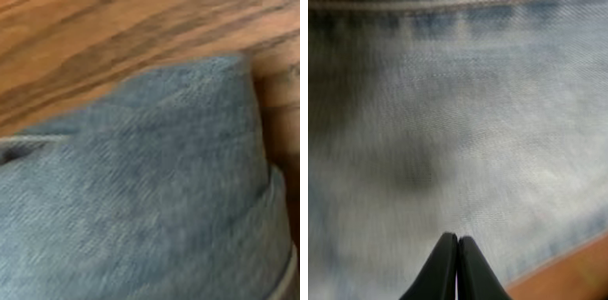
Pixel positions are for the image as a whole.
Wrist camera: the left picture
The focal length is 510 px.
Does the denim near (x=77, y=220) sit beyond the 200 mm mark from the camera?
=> no
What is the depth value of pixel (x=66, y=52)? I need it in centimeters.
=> 15.9
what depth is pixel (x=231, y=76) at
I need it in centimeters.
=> 12.2
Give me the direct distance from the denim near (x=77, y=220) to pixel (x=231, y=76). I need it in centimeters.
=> 4.8
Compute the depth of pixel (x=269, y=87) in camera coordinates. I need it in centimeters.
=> 13.4
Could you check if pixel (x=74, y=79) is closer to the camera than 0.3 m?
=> yes
